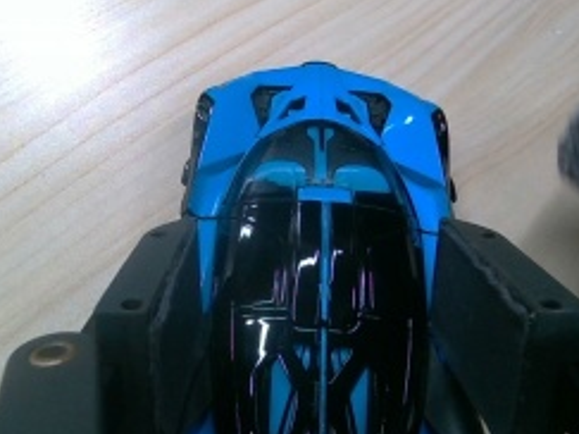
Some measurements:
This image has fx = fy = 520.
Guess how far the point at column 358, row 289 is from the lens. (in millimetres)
88mm
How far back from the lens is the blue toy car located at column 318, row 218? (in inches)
3.6in
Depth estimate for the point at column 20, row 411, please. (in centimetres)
5.5cm
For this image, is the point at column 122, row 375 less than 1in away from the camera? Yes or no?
no
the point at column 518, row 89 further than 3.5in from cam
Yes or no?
yes
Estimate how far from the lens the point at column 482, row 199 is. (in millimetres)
157mm
